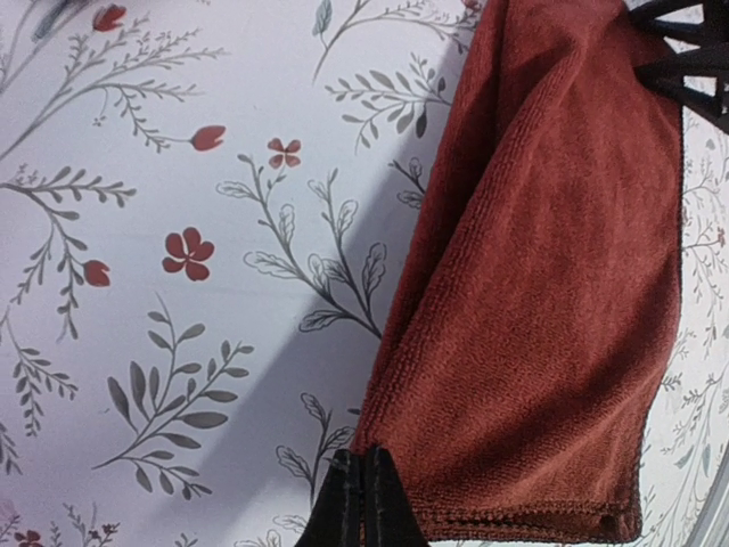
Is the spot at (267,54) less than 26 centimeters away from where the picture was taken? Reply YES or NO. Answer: YES
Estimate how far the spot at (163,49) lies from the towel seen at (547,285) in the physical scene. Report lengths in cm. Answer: 16
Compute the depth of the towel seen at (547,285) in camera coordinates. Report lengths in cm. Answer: 13
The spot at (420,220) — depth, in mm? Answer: 124
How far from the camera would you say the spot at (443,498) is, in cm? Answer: 11
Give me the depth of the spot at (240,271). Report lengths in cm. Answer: 12
